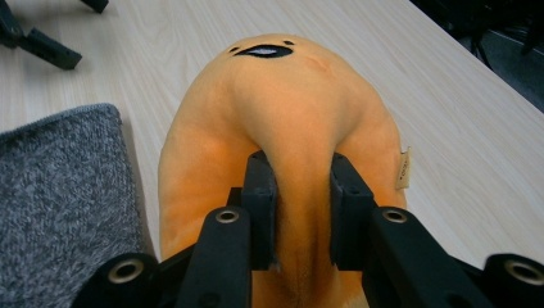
Between the point at (504,162) and the point at (456,51), the one more in the foreground is the point at (504,162).
Between the point at (144,247) and the point at (164,107), the one more in the foreground is the point at (144,247).
Between the point at (407,63) and the point at (429,161), the one more in the foreground is the point at (429,161).
The estimated depth of the point at (229,113) from the camera is 9.8 centimetres.
